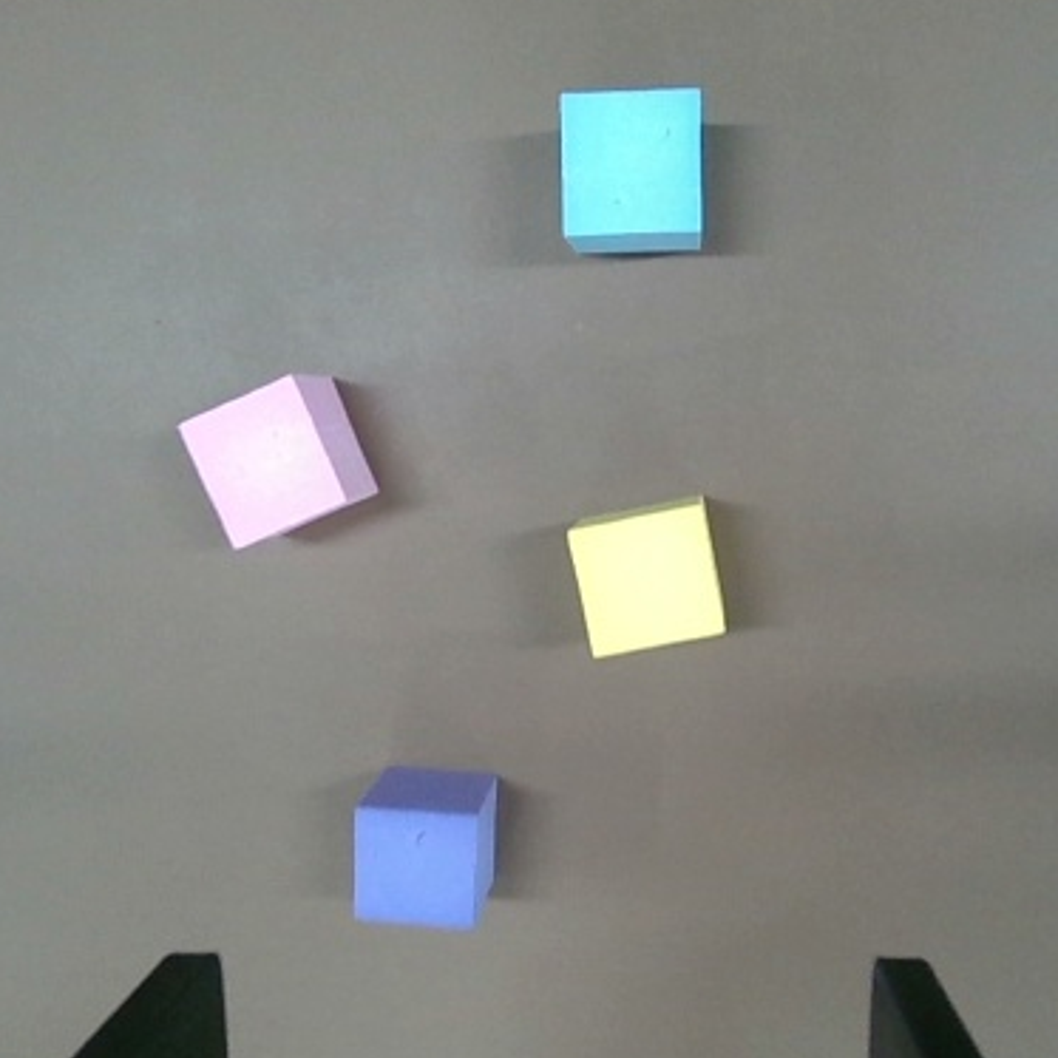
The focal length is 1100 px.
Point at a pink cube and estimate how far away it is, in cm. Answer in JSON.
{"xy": [276, 452], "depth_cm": 50.5}
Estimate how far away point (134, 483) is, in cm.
57.1
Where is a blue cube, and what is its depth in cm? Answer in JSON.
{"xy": [628, 140], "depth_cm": 47.2}
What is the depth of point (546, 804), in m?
0.589
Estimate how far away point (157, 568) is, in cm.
57.8
